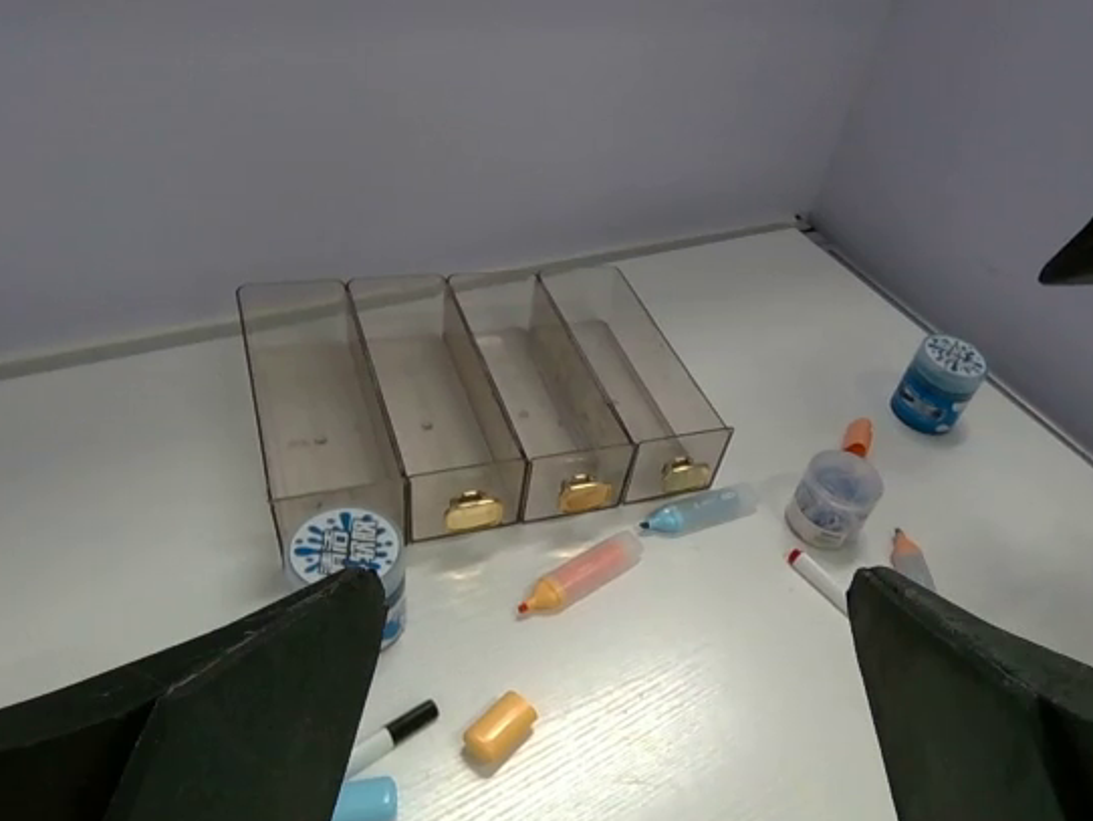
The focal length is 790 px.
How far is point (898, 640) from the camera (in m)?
0.124
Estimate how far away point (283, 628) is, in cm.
11.2
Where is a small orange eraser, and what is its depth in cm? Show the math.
Location: (503, 727)
Endpoints: (473, 757), (528, 703)
Span in pixels = √((528 - 473)² + (757 - 703)²) = 77 px
True span ≈ 4.1 cm
Distance from the camera = focal length · true span / span in pixels = 790 · 4.1 / 77 = 42.1 cm
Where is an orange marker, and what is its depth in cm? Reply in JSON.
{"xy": [614, 555], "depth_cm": 54.8}
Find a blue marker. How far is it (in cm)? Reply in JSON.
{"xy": [716, 505], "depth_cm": 60.2}
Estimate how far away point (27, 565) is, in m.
0.461
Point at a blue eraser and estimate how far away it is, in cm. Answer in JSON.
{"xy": [368, 801], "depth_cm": 39.9}
